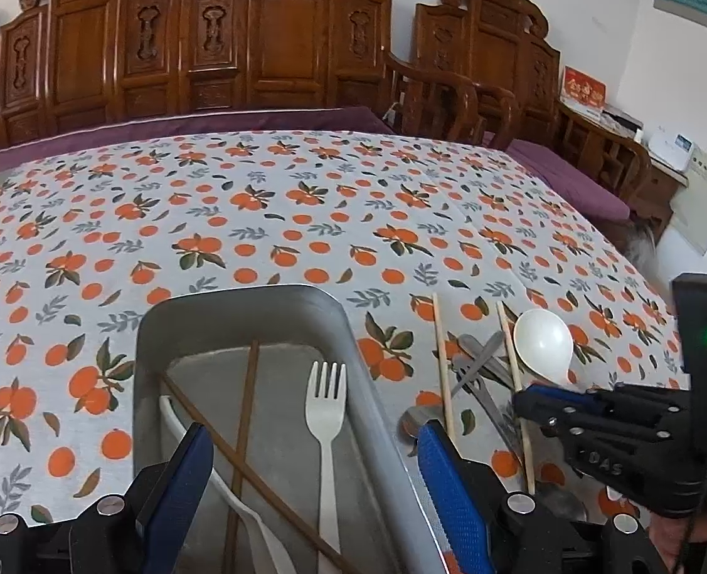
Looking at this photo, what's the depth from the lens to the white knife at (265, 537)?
16.3 centimeters
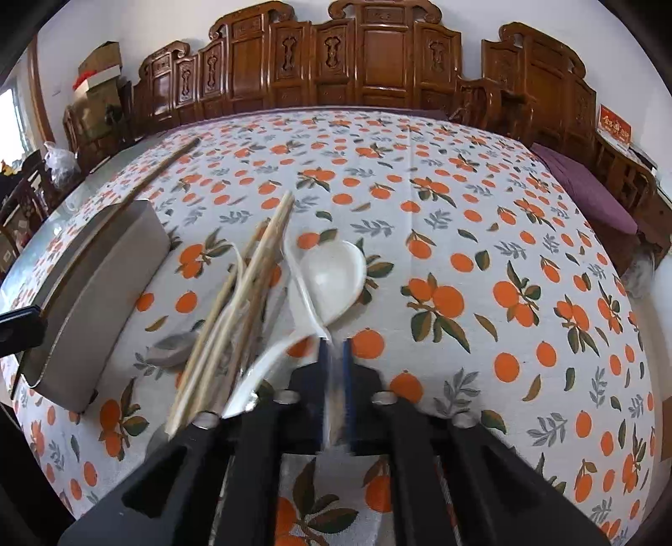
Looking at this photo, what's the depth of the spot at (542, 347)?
14.0 centimeters
